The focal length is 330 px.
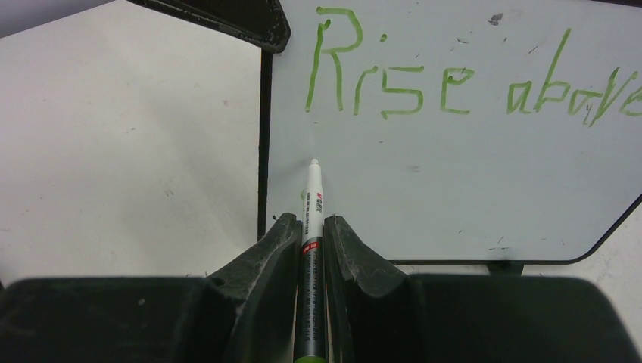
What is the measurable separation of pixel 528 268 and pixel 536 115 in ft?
0.590

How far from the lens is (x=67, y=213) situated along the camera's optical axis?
0.278 meters

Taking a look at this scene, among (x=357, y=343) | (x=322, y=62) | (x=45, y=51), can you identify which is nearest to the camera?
(x=357, y=343)

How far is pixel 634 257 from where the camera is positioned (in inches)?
12.94

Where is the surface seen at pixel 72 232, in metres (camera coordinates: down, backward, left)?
(0.043, -0.272, 0.206)

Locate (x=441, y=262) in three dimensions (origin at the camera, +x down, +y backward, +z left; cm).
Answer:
(7.0, -28.3, -10.7)

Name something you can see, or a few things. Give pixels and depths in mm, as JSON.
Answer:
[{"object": "white marker", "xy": [313, 204], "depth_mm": 150}]

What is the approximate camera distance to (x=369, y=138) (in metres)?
0.197

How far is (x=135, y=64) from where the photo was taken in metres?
0.364

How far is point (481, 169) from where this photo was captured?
220 mm

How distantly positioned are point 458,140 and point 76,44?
41.8 cm

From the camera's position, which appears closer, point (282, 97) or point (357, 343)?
point (357, 343)

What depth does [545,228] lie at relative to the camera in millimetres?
264

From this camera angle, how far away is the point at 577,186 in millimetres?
236

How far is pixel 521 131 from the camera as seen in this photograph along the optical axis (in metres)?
0.203

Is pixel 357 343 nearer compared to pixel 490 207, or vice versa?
pixel 357 343

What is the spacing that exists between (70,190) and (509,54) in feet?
1.148

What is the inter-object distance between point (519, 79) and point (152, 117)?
1.054 feet
